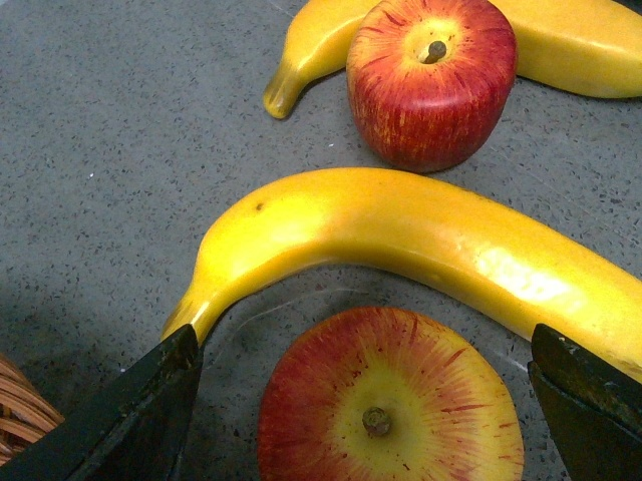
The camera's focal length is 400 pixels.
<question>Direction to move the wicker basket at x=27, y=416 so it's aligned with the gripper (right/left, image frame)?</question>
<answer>right</answer>
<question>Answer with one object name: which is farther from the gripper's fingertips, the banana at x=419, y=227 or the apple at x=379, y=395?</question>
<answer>banana</answer>
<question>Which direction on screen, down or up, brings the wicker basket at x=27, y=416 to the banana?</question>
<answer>up</answer>
